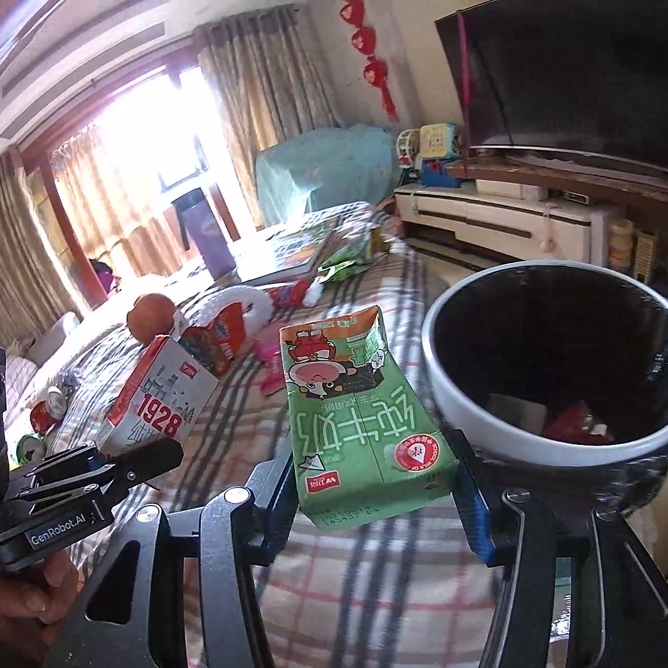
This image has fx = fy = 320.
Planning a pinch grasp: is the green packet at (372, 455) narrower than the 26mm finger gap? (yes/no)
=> No
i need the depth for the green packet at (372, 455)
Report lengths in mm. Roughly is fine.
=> ~93mm
